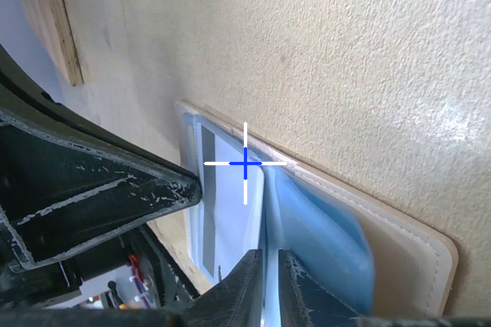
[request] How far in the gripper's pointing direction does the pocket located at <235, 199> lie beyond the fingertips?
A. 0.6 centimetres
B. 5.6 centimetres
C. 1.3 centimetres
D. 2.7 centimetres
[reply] D. 2.7 centimetres
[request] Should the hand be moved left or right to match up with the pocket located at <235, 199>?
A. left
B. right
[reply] A. left
